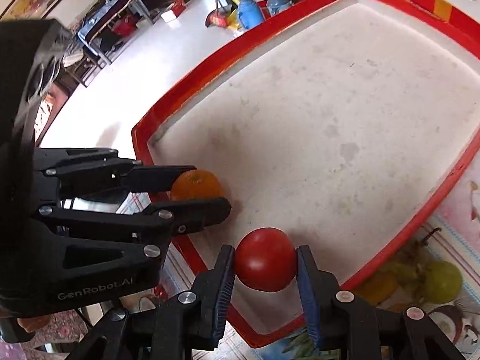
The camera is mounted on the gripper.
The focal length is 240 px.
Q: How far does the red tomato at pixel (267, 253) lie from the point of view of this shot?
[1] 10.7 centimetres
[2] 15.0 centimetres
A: [1] 10.7 centimetres
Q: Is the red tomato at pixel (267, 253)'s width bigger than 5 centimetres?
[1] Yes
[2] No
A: [2] No
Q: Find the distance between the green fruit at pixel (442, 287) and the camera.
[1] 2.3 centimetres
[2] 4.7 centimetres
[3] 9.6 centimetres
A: [3] 9.6 centimetres
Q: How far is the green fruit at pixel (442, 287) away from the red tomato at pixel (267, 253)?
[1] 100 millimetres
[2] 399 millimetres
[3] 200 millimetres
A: [1] 100 millimetres
